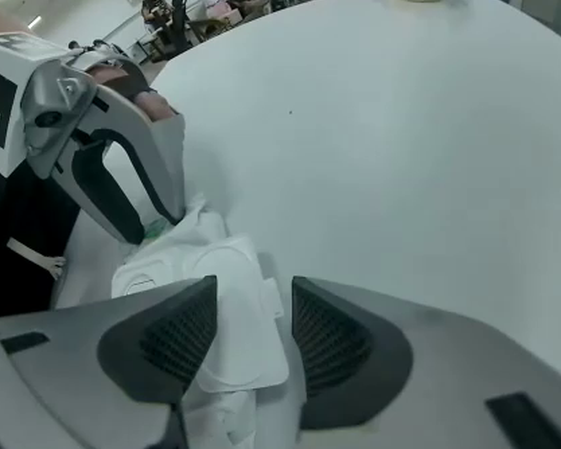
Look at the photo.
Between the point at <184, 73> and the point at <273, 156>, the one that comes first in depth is the point at <273, 156>.
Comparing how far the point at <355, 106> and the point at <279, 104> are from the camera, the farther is the point at <279, 104>.
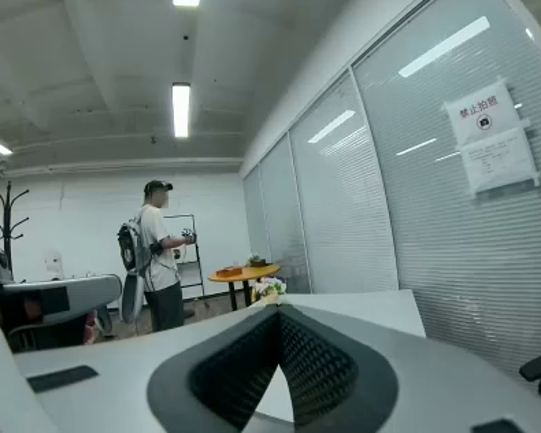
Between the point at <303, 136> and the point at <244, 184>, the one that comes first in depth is the point at <303, 136>.
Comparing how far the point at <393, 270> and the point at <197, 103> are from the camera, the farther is the point at <197, 103>.
